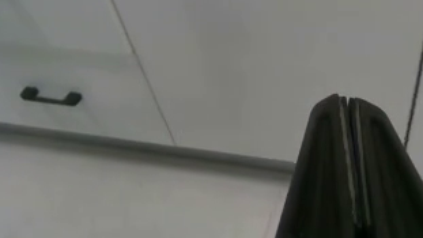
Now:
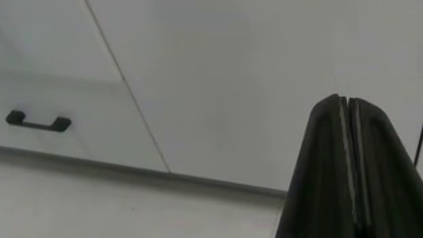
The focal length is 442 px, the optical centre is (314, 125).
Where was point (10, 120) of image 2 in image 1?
[24, 95]
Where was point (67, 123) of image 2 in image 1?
[78, 97]
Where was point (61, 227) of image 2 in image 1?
[72, 201]
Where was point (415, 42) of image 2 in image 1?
[407, 8]
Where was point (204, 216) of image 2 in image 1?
[209, 190]
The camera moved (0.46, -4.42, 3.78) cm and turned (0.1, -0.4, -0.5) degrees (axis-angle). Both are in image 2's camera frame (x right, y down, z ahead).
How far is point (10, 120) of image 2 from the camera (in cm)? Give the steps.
Same point in image 1: (24, 95)
Lens distortion: too large to triangulate
Depth by eye ≈ 67.0 cm
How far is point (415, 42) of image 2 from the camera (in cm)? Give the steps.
Same point in image 1: (407, 8)
Lens distortion: small
With the camera's turn undone = (407, 8) rotated by (-0.1, 0.4, 0.5) degrees = (411, 9)
Disparity in y = 9 − 42 = -33 px
Pixels from centre = 9 − 125 = -116 px
Depth = (focal length × move down − pixels from centre × move ahead) ÷ disparity = (442 × (-4.42) − (-116) × 3.78) ÷ (-33) = (-1953.64 − (-438.48)) ÷ (-33) = -1515.16 ÷ (-33) = 45.9 cm
